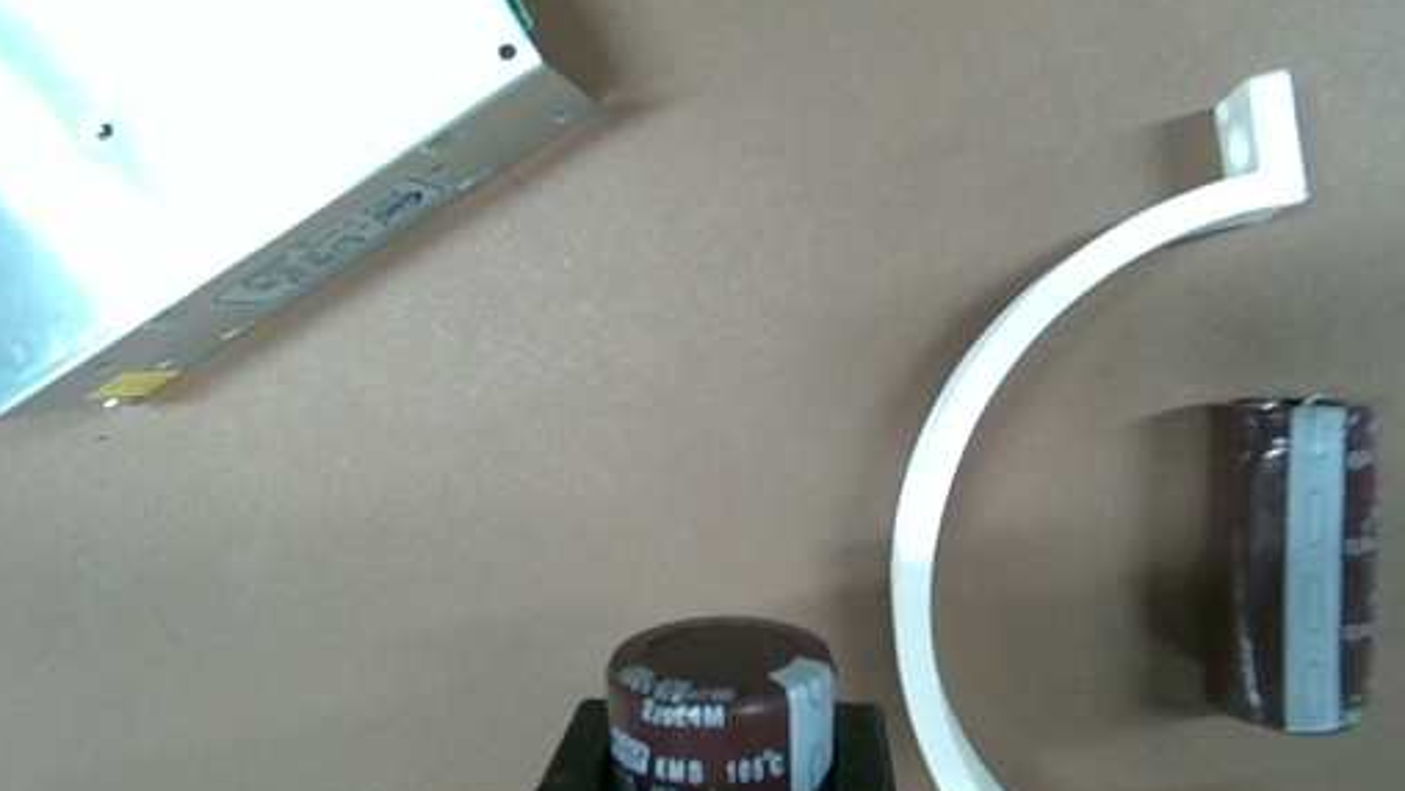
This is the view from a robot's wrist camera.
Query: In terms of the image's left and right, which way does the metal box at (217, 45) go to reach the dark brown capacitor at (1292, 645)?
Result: right
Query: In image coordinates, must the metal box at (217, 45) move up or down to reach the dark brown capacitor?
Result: down
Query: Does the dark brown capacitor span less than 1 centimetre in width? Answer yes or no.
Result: no
